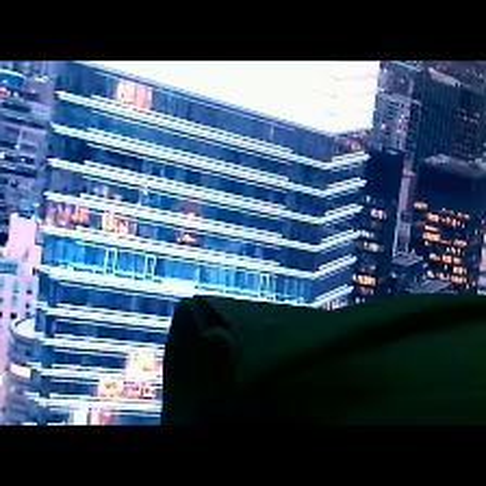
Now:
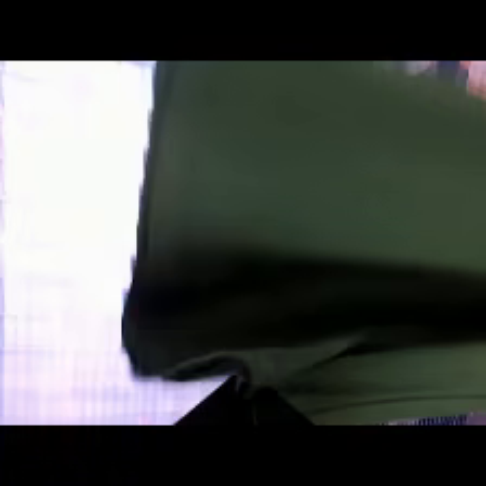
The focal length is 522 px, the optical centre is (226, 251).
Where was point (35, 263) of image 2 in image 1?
out of view
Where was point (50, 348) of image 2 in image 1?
out of view
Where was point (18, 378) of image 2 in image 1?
out of view
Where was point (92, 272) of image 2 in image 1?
out of view
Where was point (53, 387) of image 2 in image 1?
out of view
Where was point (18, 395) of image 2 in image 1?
out of view
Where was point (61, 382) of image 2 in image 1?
out of view
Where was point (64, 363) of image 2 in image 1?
out of view
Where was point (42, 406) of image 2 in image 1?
out of view
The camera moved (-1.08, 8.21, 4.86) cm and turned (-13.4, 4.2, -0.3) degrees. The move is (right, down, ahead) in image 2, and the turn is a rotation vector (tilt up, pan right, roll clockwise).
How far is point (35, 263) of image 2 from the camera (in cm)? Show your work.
Same point in image 1: out of view, so can't triangulate
Depth ~ 25.0 cm
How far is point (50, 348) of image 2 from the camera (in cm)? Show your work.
Same point in image 1: out of view, so can't triangulate
Depth ~ 26.4 cm
